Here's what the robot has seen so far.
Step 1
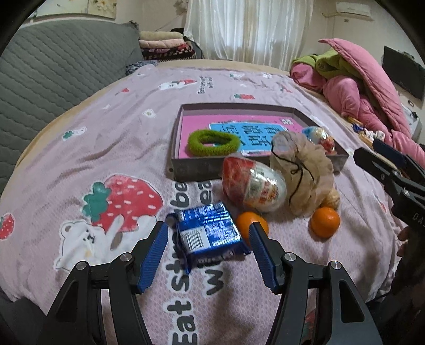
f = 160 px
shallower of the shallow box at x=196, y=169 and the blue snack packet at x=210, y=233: the blue snack packet
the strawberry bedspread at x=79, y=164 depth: 22.7cm
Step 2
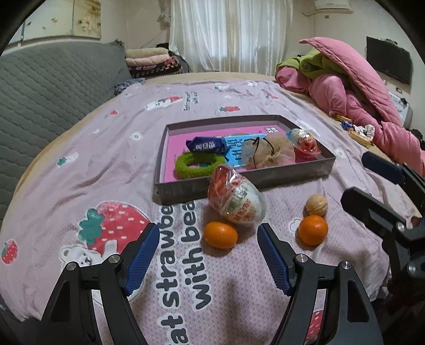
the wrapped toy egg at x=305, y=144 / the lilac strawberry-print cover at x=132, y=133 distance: 40.0cm
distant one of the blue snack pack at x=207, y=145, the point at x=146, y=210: the blue snack pack at x=207, y=145
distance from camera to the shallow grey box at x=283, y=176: 22.8cm
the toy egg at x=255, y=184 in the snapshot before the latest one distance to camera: 15.6cm
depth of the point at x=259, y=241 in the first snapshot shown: 9.2cm
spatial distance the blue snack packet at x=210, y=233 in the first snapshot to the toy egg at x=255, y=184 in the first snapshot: 6.4cm
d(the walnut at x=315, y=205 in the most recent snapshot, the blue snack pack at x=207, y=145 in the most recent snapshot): 18.7cm
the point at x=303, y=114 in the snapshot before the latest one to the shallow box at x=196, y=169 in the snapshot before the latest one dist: 33.1cm
